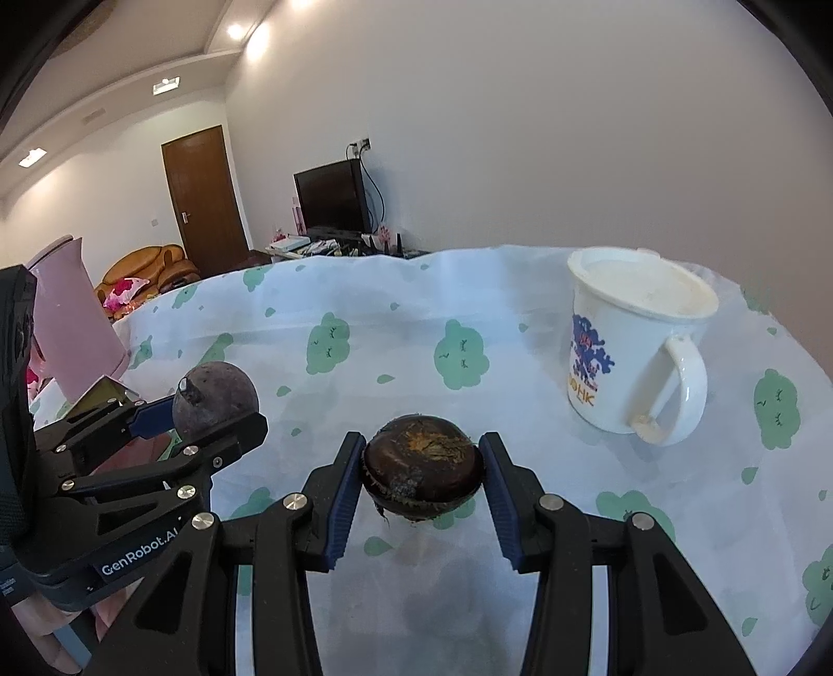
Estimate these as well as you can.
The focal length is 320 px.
Query: whats closer to the camera the flatter dark brown fruit near [422, 468] or the white mug near [635, 343]
a. the white mug
b. the flatter dark brown fruit
Result: b. the flatter dark brown fruit
Query: I'm about to grab the flatter dark brown fruit near [422, 468]. How wide is it?
a. 4.0 centimetres
b. 2.4 centimetres
Result: a. 4.0 centimetres
